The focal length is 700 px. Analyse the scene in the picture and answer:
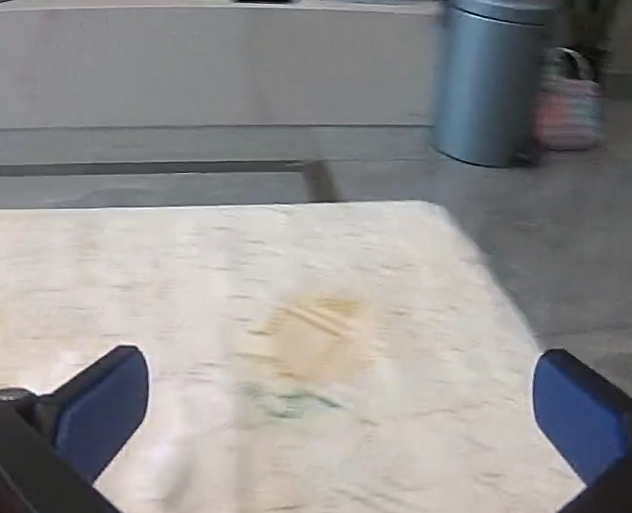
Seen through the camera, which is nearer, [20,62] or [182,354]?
[182,354]

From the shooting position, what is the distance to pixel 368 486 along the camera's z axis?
30.3cm

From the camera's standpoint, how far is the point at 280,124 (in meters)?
1.627

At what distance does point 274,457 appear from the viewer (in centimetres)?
31.6

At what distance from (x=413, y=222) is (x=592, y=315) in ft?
2.299

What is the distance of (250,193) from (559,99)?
77.8cm

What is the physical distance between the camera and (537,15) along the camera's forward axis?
1358 mm

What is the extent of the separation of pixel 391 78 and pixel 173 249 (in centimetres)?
125.8

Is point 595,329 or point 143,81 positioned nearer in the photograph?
point 595,329

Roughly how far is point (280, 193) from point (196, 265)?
36.43 inches

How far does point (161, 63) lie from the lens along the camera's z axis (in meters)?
1.499

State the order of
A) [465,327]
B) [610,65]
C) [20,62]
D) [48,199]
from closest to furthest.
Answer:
[465,327]
[48,199]
[20,62]
[610,65]

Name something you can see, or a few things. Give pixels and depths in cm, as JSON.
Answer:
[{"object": "blue-grey bin", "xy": [495, 75], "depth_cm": 142.4}, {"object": "TV bench", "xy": [25, 46], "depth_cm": 142.3}, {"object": "pale patterned cloth", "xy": [317, 298], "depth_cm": 41.9}]

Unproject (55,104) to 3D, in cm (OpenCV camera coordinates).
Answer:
(-60.7, -34.3, 150.8)

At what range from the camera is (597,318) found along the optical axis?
1069 mm

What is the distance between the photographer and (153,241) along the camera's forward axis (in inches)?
18.12

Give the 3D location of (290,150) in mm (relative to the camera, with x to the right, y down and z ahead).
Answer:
(-57, -231, 1515)

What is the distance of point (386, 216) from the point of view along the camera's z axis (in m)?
0.505
